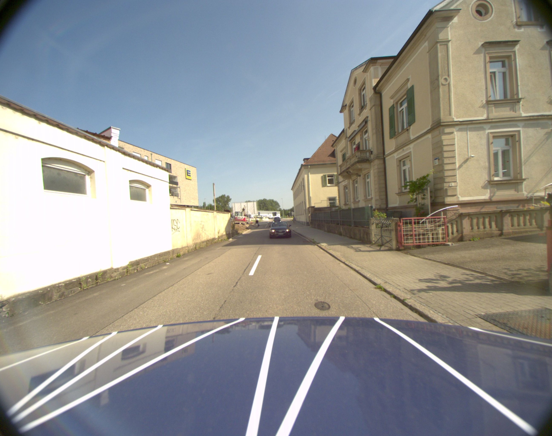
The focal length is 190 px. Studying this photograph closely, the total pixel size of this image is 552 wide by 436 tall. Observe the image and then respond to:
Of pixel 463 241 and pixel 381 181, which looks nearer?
pixel 463 241

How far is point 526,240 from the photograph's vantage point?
21.3 feet

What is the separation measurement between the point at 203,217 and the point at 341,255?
9.08 metres

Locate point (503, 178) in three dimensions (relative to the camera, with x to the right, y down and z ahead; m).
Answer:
(10.56, -1.94, 9.04)

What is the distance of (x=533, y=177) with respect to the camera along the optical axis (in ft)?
29.0

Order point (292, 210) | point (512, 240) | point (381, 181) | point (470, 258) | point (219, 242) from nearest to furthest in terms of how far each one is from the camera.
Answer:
1. point (470, 258)
2. point (512, 240)
3. point (381, 181)
4. point (219, 242)
5. point (292, 210)

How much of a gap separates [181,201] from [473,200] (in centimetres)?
5758

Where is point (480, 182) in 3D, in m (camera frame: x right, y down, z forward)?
(9.33, -1.72, 8.87)

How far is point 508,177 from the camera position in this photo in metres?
9.16

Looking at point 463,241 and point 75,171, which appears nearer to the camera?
point 75,171

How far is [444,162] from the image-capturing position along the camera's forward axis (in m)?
8.79

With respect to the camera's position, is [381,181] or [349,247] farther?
[381,181]

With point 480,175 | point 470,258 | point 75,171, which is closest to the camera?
point 75,171

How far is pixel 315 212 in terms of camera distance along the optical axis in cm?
2680

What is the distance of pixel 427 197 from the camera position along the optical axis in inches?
367

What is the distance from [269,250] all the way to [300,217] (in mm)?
30330

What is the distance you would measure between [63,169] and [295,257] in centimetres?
750

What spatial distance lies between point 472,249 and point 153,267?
11295 mm

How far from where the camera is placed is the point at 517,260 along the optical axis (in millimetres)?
4975

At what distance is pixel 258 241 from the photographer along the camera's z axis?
1531 cm

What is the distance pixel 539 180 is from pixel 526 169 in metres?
0.79

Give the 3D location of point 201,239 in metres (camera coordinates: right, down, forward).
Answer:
(-4.75, 1.21, 12.27)

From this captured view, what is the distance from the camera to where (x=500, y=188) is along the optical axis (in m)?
8.90
